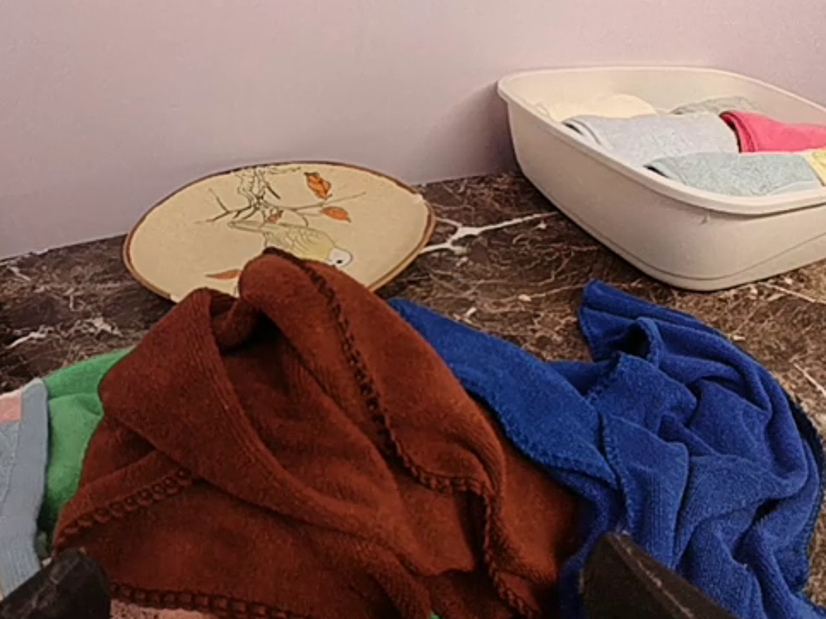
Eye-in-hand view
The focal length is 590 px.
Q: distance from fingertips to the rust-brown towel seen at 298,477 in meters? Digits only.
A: 0.051
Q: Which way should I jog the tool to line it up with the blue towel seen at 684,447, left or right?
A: right
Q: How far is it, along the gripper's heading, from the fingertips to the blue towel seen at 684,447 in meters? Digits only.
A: 0.092
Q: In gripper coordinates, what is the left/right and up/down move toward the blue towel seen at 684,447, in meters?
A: right: 0.137; down: 0.057
